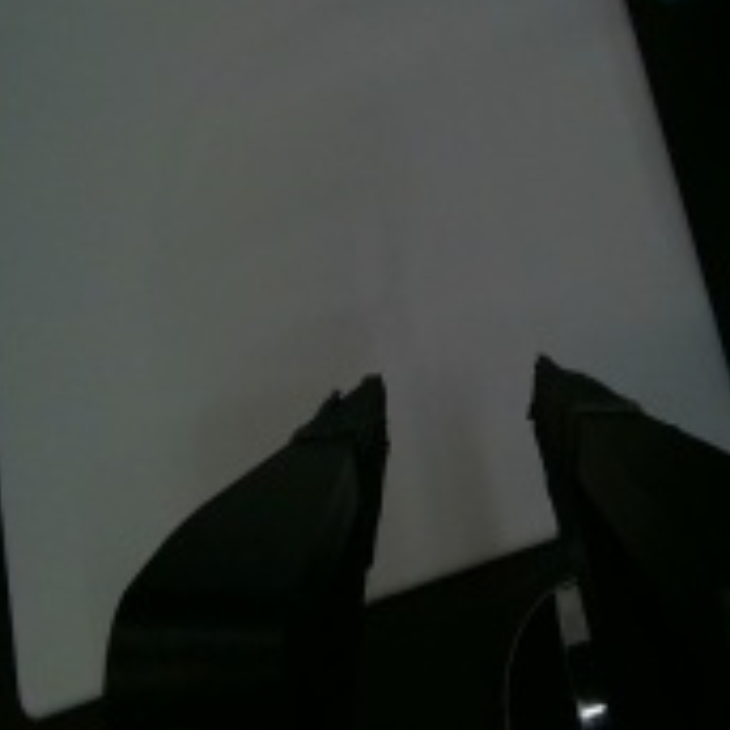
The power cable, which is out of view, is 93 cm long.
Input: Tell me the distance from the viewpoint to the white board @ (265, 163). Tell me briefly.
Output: The depth of the white board @ (265, 163) is 0.264 m.
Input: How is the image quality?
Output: The photo is dim and somewhat blurry.
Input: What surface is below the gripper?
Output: A plain, pale flat panel
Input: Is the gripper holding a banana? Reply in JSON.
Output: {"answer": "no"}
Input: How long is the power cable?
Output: The power cable is 93 cm long.
